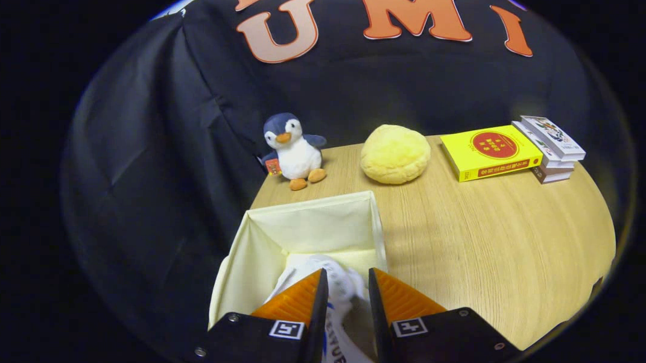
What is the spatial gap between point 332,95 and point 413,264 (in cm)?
62.0

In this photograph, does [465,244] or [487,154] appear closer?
[465,244]

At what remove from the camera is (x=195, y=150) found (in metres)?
0.70

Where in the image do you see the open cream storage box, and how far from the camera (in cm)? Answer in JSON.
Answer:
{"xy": [315, 221], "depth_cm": 26.7}

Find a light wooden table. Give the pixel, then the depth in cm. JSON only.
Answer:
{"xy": [496, 249], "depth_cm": 23.0}

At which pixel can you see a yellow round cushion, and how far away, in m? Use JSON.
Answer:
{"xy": [395, 153], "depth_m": 0.377}

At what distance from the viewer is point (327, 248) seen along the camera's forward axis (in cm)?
31.1

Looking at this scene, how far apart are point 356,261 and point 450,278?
0.16 m

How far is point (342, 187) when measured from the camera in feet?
1.60

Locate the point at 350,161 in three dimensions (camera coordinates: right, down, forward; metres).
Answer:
(0.078, -0.066, 0.555)

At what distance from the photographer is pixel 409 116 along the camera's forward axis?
59.7 centimetres

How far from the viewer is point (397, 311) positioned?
7.7 cm

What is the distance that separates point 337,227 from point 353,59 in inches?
22.53

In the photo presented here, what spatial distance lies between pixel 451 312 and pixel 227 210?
928 millimetres

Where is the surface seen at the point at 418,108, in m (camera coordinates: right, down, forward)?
(0.311, -0.287, 0.564)

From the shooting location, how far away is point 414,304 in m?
0.08

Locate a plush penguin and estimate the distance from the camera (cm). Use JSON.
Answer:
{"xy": [292, 150], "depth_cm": 48.7}

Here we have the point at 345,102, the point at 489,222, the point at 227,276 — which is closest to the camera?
the point at 227,276

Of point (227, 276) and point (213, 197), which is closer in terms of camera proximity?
point (227, 276)

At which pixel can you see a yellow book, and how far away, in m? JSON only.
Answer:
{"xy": [490, 151], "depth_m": 0.349}

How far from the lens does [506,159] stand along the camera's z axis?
309 mm

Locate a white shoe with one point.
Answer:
(344, 322)

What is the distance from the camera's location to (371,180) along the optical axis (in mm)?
469
